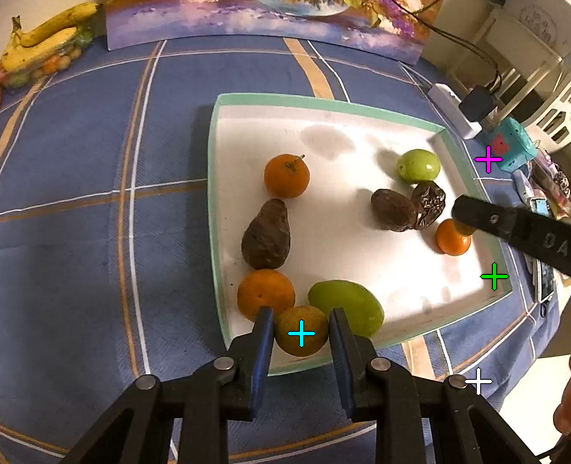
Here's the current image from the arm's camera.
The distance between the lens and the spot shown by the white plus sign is 0.172 m.
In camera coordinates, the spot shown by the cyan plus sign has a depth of 0.106 m.
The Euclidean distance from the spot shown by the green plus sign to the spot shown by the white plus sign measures 0.120 m.
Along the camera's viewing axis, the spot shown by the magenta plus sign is 0.341 m out.
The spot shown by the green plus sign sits 0.221 m from the camera.
